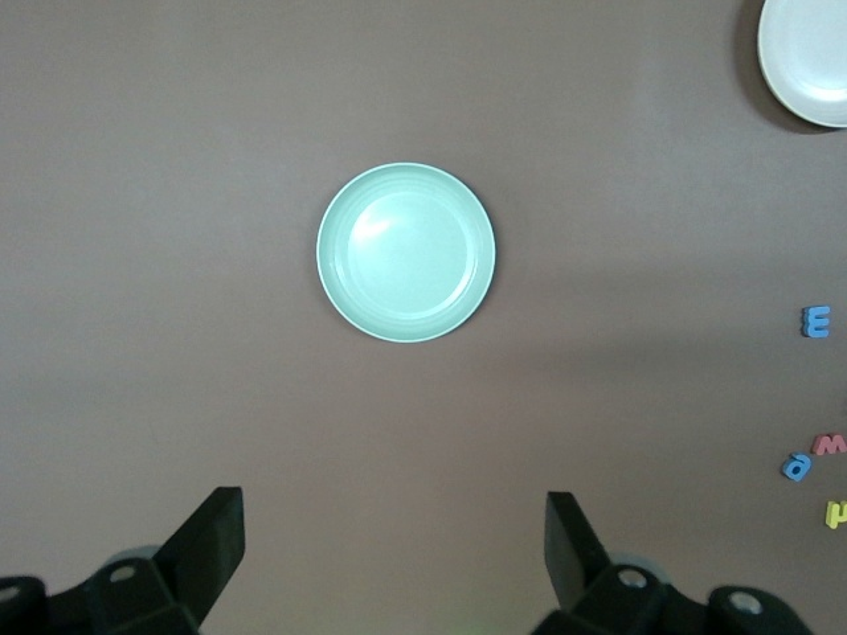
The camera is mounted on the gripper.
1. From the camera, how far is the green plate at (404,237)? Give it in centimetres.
In camera coordinates, the green plate at (404,237) has a depth of 59.0 cm.
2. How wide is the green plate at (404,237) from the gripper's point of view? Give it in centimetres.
The green plate at (404,237) measures 19.9 cm across.
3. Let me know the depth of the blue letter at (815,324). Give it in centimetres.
The range from the camera to the blue letter at (815,324) is 59.9 cm.
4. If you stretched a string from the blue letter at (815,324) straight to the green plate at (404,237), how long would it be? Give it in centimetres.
Going straight from the blue letter at (815,324) to the green plate at (404,237) covers 49.5 cm.
